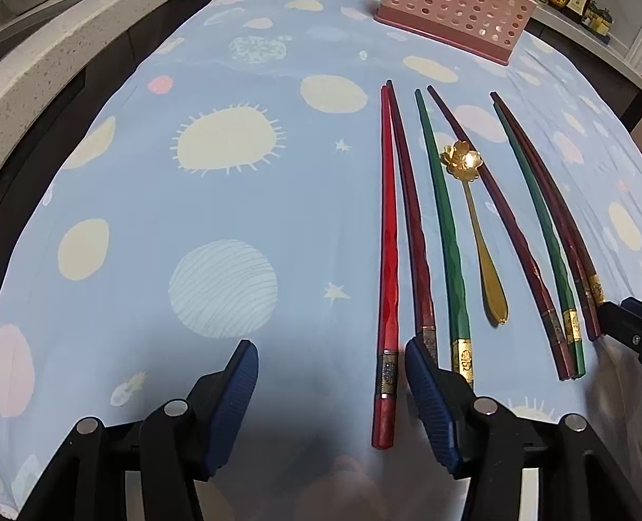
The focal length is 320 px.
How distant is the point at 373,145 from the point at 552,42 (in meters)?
0.913

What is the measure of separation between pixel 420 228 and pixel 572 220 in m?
0.134

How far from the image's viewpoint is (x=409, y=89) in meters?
0.228

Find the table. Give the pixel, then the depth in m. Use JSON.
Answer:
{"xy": [235, 171], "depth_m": 0.165}

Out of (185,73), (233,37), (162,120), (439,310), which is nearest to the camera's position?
(439,310)

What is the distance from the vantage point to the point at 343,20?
0.958 ft

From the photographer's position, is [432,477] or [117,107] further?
[117,107]

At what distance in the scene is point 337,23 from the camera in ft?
0.928

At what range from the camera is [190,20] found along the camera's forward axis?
0.904 ft

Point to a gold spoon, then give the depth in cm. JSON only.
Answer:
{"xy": [479, 234], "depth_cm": 16.4}

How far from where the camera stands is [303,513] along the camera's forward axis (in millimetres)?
93

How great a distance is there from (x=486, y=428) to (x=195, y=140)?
19.6 cm

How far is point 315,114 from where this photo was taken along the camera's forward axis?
7.68 inches

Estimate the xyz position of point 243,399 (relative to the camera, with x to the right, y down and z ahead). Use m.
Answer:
(-0.026, 0.046, 0.099)

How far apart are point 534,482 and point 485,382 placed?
0.201 ft

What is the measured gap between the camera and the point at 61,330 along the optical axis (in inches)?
4.43

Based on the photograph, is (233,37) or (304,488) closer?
(304,488)

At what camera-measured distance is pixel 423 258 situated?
0.490 feet

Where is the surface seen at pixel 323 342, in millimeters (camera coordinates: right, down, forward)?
(1, 33, 128)
